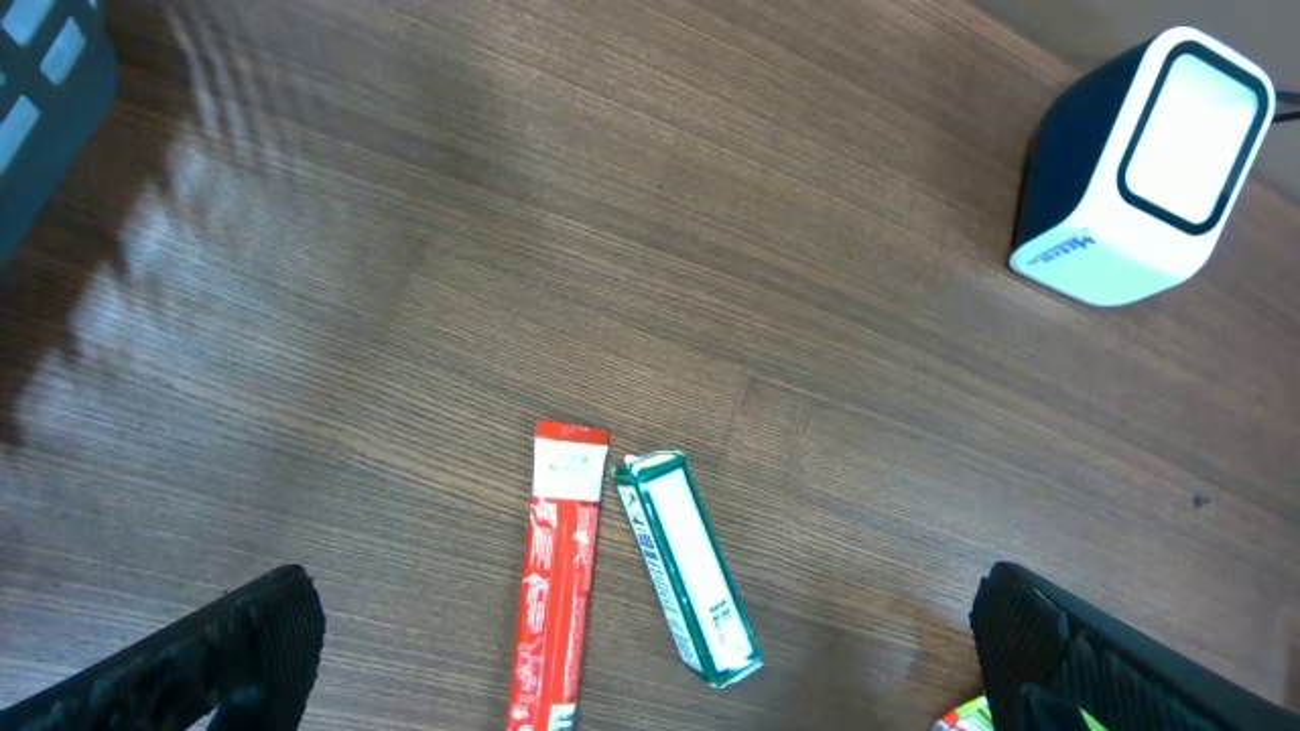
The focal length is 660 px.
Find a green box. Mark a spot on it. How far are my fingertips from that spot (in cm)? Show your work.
Where the fingertips would meet: at (644, 600), depth ≈ 9.5 cm
Green box: at (705, 616), depth ≈ 26.8 cm
Forward = object depth − fingertip depth = 26.8 − 9.5 = 17.3 cm
Right of the fingertips ≈ 2.3 cm
Down from the fingertips ≈ 6.8 cm
Distance = √(forward² + right² + down²) = √(17.3² + 2.3² + 6.8²) = 18.7 cm
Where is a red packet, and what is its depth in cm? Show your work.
Position in the image: (571, 447)
Opposite edges: (523, 575), (590, 582)
Size in the image = √((590 − 523)² + (582 − 575)²) = 67 px
Physical size ≈ 2.8 cm
Depth = focal length × physical size / size in the image = 660 × 2.8 / 67 = 27.6 cm
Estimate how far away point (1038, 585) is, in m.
0.083
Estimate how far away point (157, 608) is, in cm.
24.4
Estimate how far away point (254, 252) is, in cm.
27.2
